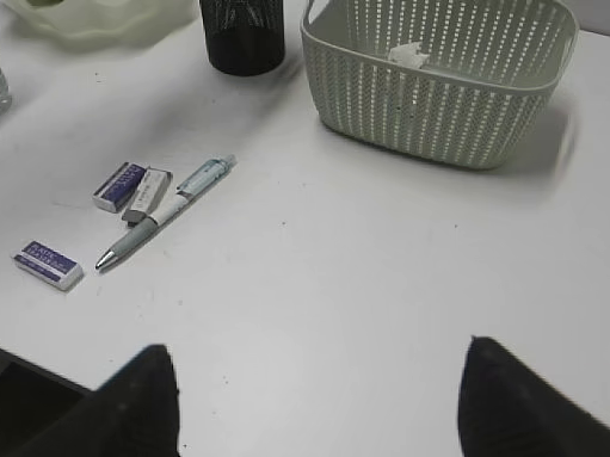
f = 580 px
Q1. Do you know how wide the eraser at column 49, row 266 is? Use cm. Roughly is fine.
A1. approx. 2 centimetres

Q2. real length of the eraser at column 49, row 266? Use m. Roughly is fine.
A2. approx. 0.05 metres

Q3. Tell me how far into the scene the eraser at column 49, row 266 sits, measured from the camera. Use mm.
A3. approx. 405 millimetres

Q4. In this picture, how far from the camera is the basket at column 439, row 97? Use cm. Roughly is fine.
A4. approx. 43 centimetres

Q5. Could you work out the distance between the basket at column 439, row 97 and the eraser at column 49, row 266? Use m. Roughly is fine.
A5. approx. 0.30 metres

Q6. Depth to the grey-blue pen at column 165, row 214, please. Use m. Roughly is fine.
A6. approx. 0.44 metres

